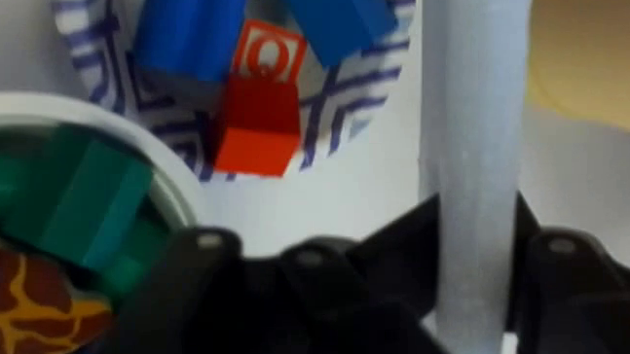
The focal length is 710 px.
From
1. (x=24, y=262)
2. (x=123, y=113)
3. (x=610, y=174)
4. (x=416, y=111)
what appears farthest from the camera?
(x=610, y=174)

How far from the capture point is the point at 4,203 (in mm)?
257

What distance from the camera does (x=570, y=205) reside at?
438 mm

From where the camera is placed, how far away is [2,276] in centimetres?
25.0

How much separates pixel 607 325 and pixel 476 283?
23mm

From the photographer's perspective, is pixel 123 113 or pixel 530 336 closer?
pixel 530 336

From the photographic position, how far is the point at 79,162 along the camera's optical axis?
0.25 meters

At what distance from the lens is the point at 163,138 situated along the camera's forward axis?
292mm

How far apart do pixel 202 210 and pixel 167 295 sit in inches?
6.79

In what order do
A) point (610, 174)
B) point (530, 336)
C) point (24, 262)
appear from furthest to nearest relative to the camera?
point (610, 174), point (24, 262), point (530, 336)

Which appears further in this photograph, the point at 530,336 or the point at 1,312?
the point at 1,312

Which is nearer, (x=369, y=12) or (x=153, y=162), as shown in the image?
(x=153, y=162)

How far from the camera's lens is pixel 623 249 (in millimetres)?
467

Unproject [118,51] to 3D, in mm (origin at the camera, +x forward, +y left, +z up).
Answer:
(293, 81, 52)

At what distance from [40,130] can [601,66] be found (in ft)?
0.74

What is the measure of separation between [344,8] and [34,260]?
0.502 ft

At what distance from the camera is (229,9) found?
0.28 meters

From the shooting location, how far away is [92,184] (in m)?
0.25

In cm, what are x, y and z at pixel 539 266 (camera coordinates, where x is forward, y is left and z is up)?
(12.4, -3.9, -1.6)

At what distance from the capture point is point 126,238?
0.898 ft

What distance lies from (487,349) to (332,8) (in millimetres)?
220

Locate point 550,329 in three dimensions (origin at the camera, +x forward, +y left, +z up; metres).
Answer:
(0.117, -0.038, -0.025)

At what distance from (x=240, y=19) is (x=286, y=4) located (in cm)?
3.4
